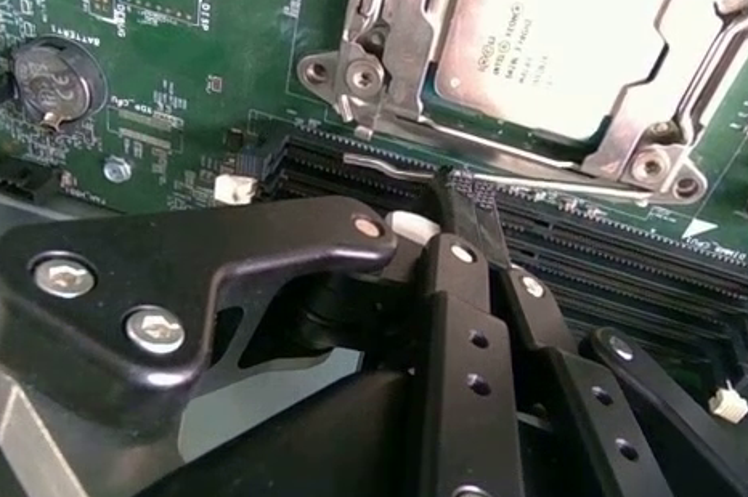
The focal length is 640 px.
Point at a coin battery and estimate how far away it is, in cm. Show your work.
Position in the image: (52, 82)
Endpoints: (42, 38), (72, 123)
Span in pixels = √((72 - 42)² + (123 - 38)²) = 90 px
Physical span ≈ 2.2 cm
Depth = focal length × physical span / span in pixels = 640 × 2.2 / 90 = 15.6 cm
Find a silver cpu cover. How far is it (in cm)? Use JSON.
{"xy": [386, 16], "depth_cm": 13.7}
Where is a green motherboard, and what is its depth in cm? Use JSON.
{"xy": [185, 10], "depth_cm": 15.0}
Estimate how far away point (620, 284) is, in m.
0.173
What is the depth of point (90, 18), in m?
0.156
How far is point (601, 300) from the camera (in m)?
0.177
